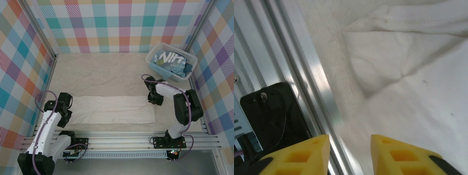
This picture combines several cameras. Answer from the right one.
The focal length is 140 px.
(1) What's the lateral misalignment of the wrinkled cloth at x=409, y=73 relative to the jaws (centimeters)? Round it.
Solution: 7 centimeters to the right
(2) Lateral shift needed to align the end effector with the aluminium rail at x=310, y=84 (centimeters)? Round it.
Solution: 5 centimeters to the left
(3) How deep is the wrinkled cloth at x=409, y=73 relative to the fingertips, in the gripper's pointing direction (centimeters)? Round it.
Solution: 10 centimeters
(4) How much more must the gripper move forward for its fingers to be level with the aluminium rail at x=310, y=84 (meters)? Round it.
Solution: 0.10 meters
